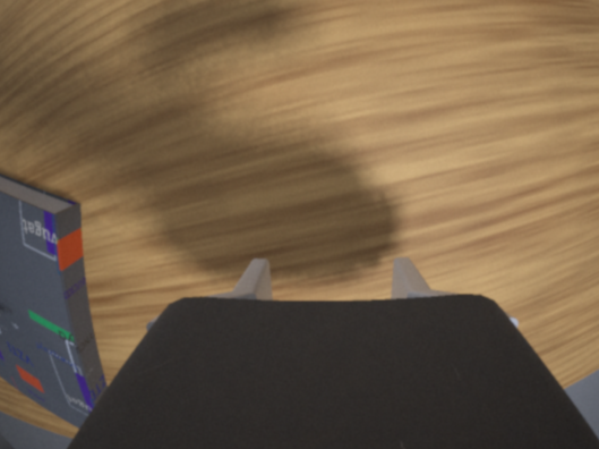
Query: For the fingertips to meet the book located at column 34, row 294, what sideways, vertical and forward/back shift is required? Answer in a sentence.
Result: It needs 17.7 cm to the left, 2.5 cm down and 0.1 cm forward.
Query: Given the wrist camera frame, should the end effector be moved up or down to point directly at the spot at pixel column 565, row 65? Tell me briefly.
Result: Needs to go up.
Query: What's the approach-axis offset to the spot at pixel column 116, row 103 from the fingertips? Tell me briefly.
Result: 2.4 cm more.
